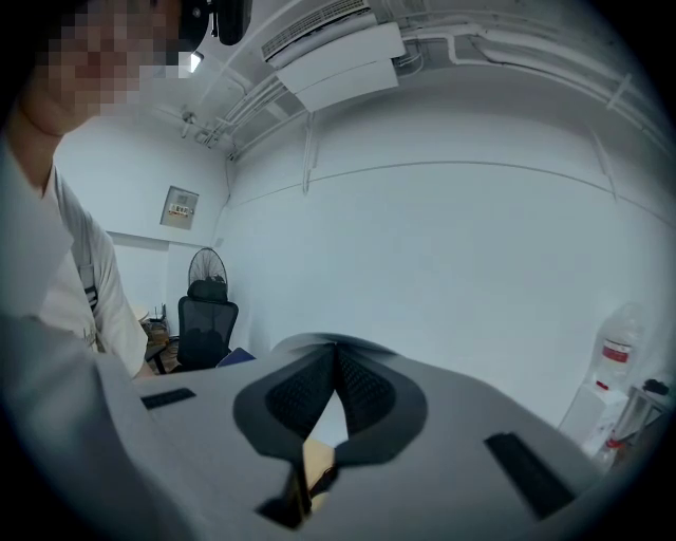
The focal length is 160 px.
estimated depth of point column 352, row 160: 114.1 cm.
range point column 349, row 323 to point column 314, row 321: 29.8 cm.
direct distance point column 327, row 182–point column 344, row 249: 61.6 cm.
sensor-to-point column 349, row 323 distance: 104.4 cm.
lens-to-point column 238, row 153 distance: 201.5 cm.
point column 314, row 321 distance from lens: 118.4 cm.
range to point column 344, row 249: 110.6 cm.
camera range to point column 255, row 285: 160.1 cm.
